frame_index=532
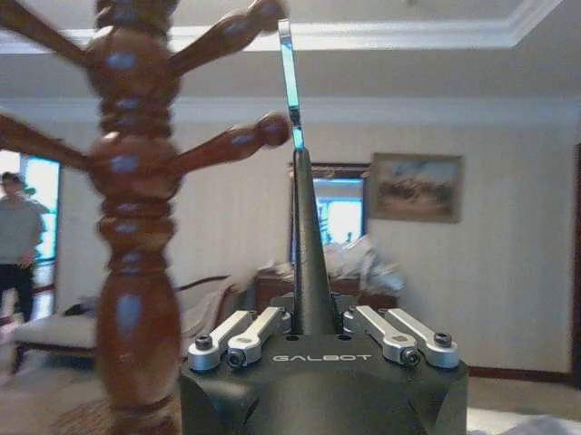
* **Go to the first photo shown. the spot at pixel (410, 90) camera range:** 3.13 m
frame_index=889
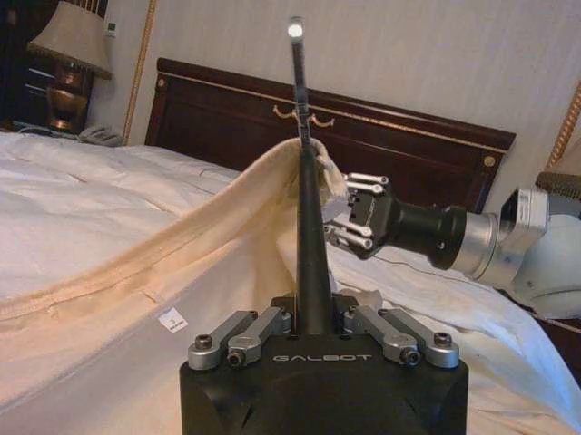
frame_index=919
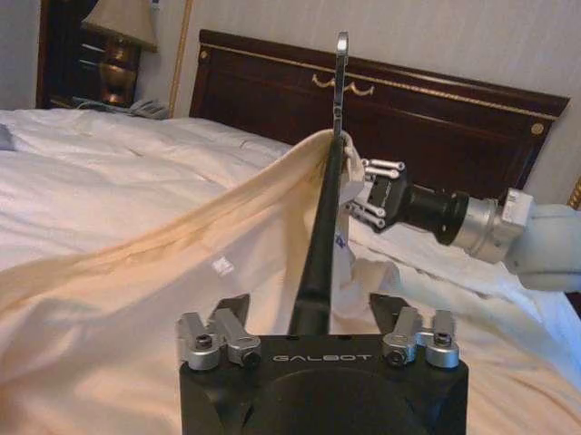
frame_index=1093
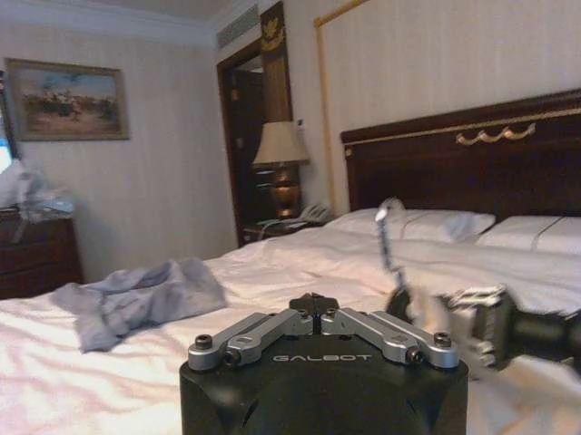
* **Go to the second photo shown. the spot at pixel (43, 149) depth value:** 1.15 m
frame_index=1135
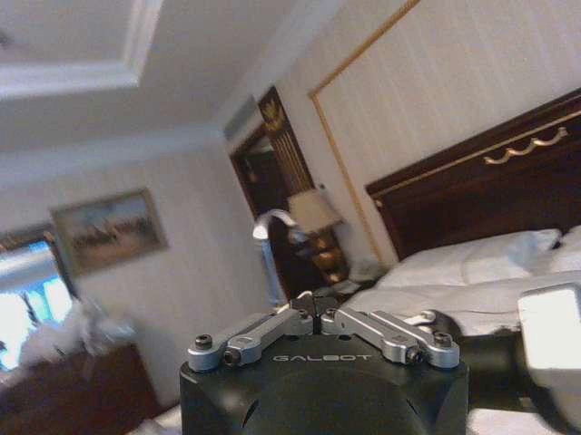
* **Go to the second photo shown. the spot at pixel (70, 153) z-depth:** 1.14 m
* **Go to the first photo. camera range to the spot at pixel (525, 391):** 2.93 m
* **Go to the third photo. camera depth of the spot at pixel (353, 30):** 1.82 m
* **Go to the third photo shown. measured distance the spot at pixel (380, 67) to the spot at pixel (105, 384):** 1.82 m
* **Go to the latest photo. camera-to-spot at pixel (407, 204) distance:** 2.23 m
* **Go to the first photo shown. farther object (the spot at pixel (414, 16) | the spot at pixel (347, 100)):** the spot at pixel (347, 100)
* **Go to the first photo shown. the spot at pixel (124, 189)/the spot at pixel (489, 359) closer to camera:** the spot at pixel (124, 189)
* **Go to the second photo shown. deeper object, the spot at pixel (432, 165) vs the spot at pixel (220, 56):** the spot at pixel (220, 56)
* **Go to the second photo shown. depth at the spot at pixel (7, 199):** 0.66 m
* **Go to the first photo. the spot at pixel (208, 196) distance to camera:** 3.49 m
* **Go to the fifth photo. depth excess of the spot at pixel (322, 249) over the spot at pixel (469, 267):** 1.09 m
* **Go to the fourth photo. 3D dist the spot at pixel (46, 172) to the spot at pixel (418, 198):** 2.87 m
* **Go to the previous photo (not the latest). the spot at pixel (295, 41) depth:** 2.74 m
